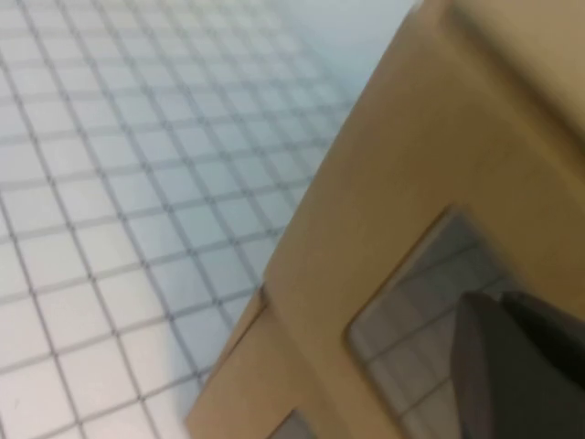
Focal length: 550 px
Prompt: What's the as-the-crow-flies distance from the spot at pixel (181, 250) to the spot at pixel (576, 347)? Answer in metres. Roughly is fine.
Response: Roughly 0.41 metres in a straight line.

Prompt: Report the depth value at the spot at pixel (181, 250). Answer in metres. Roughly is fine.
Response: The camera is 0.47 metres from the spot at pixel (181, 250).

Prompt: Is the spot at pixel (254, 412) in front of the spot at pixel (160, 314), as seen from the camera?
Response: yep

